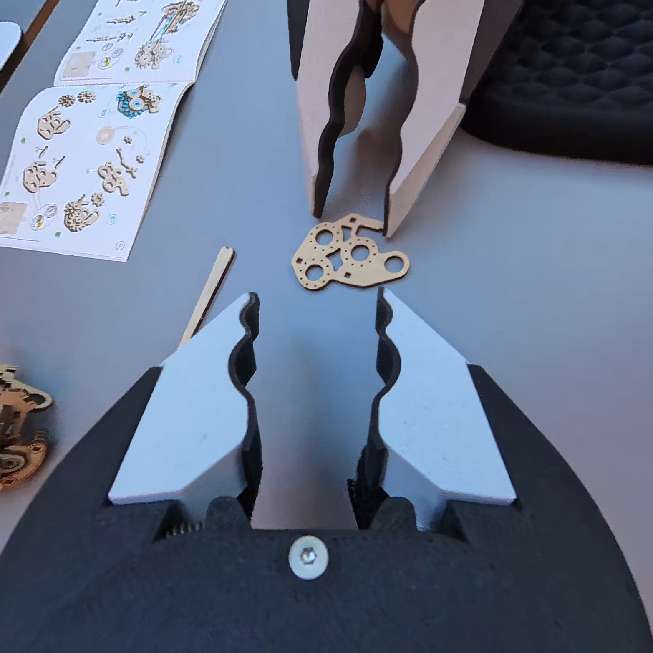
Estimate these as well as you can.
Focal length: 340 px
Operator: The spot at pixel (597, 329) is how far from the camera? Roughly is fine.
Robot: About 16cm from the camera.
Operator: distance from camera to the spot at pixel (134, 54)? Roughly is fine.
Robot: Looks like 27cm.
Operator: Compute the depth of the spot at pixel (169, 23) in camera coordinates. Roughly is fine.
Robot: 28cm from the camera.
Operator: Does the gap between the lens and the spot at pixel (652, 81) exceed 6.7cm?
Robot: Yes.
